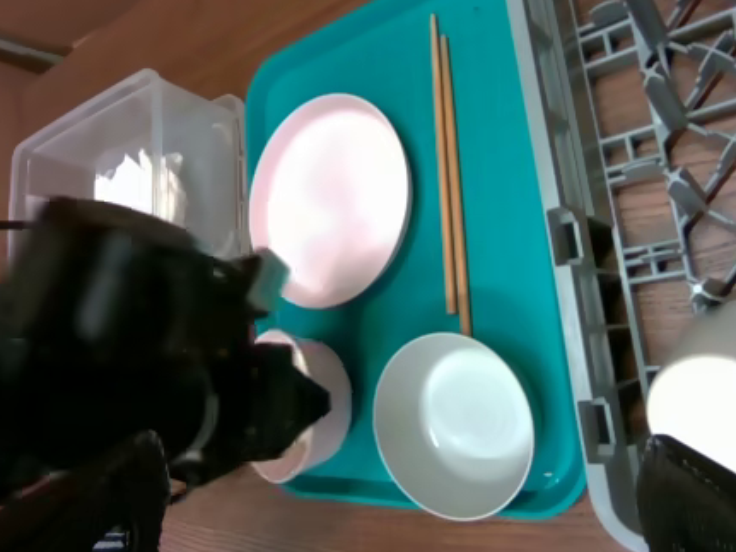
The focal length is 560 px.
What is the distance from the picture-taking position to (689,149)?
317mm

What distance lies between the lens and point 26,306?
0.228m

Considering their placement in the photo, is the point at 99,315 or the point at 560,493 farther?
the point at 560,493

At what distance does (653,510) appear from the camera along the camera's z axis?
3.47 inches

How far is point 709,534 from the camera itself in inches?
2.84

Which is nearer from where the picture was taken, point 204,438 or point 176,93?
point 204,438

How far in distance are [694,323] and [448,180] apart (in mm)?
202

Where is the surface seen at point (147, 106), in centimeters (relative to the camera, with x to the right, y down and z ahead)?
(-22.3, -17.3, 57.1)

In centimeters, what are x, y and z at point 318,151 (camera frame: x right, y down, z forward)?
(-4.4, -11.4, 50.7)

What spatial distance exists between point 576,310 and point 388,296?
0.690 feet

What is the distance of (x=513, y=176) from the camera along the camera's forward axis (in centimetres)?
39.1

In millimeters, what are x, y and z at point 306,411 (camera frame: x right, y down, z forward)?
(-39, 88, 367)

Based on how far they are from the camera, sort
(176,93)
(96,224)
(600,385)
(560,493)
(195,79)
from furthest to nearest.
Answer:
(195,79) → (176,93) → (560,493) → (600,385) → (96,224)

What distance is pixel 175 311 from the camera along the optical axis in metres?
0.264

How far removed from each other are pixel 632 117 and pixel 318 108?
265 mm

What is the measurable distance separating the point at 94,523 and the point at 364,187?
41.0cm

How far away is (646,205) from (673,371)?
0.141 m

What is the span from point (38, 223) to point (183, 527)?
481mm

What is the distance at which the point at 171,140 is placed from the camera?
520mm

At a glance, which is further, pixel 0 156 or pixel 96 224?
pixel 0 156

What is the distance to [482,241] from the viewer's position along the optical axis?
0.404 meters

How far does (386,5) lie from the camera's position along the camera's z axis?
1.511ft

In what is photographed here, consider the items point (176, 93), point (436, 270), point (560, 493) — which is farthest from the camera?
point (176, 93)
